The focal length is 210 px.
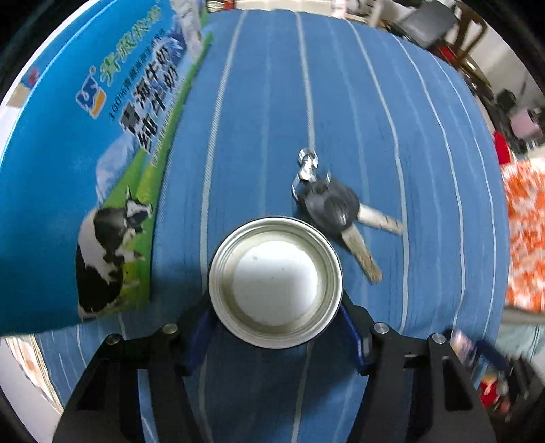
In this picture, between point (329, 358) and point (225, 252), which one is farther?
point (329, 358)

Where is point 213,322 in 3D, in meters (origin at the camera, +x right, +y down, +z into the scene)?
(-0.028, 0.043, 0.088)

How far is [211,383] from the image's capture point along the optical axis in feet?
0.428

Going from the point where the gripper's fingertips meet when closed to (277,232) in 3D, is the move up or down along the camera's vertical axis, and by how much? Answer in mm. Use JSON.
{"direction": "up", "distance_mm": 34}

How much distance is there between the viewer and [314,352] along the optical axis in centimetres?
13.5

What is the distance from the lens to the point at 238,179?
0.151 m

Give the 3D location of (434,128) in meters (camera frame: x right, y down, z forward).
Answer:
(0.182, -0.117, 0.163)

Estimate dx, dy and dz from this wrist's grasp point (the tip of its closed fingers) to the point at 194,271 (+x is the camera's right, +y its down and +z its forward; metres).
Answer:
(-0.058, -0.006, 0.012)

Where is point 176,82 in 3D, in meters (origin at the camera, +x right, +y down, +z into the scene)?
(-0.082, -0.126, 0.129)

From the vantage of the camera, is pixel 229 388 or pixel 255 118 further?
pixel 255 118

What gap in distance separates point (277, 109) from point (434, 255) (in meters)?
0.190

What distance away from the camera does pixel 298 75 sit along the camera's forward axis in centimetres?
16.6

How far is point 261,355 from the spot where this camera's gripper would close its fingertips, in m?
0.057

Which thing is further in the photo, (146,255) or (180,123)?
(180,123)

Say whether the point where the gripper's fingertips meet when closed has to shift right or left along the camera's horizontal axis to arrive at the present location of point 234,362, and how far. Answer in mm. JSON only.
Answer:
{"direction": "left", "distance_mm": 30}

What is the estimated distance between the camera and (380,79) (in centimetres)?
16.9

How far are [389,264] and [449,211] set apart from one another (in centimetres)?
9.4

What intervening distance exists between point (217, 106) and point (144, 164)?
0.287ft

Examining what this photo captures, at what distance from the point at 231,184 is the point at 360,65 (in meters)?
0.207

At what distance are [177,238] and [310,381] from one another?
0.152 meters

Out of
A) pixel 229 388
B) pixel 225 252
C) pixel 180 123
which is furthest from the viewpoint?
pixel 180 123

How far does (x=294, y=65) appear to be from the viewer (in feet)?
0.550

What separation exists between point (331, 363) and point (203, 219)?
0.147 m

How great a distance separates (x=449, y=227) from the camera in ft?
0.489

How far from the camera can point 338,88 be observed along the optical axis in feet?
0.540

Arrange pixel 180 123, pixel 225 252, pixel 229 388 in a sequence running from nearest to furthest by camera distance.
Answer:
pixel 225 252 → pixel 229 388 → pixel 180 123

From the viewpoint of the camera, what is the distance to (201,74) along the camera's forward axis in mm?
165
